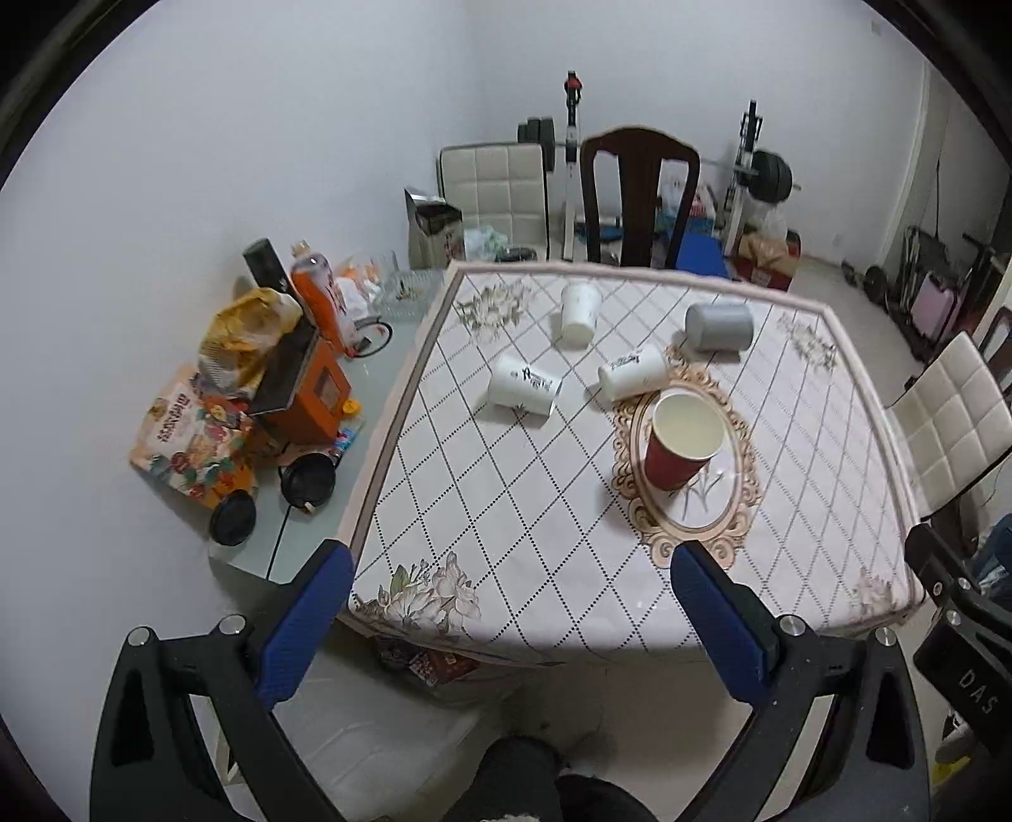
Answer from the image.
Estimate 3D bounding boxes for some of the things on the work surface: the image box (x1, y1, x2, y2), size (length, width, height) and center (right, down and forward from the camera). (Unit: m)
red paper cup: [644, 393, 725, 491]; [0.080, 0.078, 0.106]; [0.198, 0.047, 0.421] m
white paper cup: [598, 345, 667, 402]; [0.091, 0.047, 0.065]; [0.174, -0.043, 0.518] m
white paper cup: [488, 354, 562, 417]; [0.088, 0.053, 0.067]; [0.026, -0.024, 0.520] m

